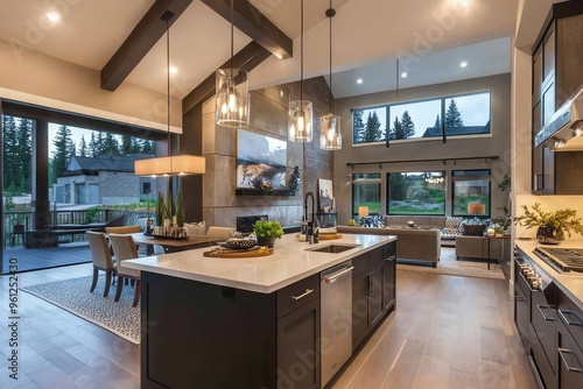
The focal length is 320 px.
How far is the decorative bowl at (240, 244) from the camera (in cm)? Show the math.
Edges: (225, 243), (256, 243)
Actual span ≈ 23.5 cm
Apparent span = 256 − 225 = 31 px
Depth = focal length × actual span / apparent span = 320 × 23.5 / 31 = 242.6 cm
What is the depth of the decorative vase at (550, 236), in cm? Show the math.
Edges: (536, 234), (563, 234)
Actual span ≈ 24.6 cm
Apparent span = 563 − 536 = 27 px
Depth = focal length × actual span / apparent span = 320 × 24.6 / 27 = 291.6 cm
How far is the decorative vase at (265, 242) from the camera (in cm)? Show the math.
Edges: (256, 239), (274, 243)
Actual span ≈ 15.3 cm
Apparent span = √((274 − 256)² + (243 − 239)²) = 18 px
Depth = focal length × actual span / apparent span = 320 × 15.3 / 18 = 272.0 cm
